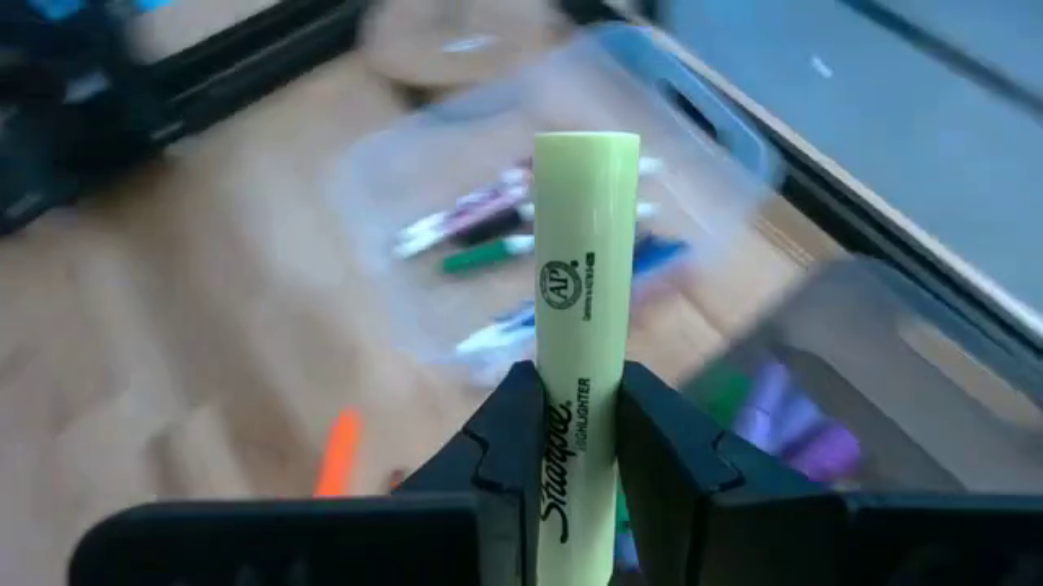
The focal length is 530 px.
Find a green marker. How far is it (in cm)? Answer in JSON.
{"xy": [584, 171], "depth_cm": 7.7}
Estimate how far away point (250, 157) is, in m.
0.400
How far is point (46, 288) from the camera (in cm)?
36.5
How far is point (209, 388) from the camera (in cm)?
31.8
